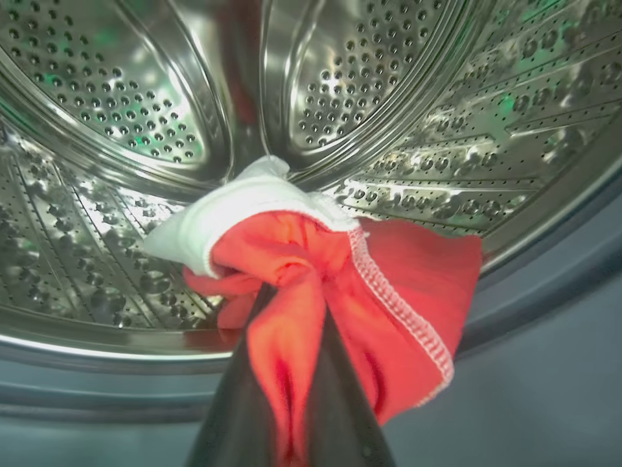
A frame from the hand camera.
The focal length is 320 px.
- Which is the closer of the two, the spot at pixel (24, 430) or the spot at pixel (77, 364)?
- The spot at pixel (24, 430)
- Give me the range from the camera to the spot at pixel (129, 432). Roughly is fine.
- 13 cm
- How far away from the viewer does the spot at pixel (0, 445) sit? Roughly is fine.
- 11 cm
